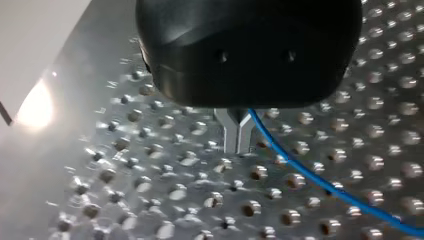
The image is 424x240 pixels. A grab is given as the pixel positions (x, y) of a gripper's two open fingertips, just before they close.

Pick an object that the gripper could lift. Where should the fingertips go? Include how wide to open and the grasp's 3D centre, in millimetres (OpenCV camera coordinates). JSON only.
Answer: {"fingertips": [[227, 133], [300, 145]], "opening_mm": 42, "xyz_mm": [27, 6, 173]}

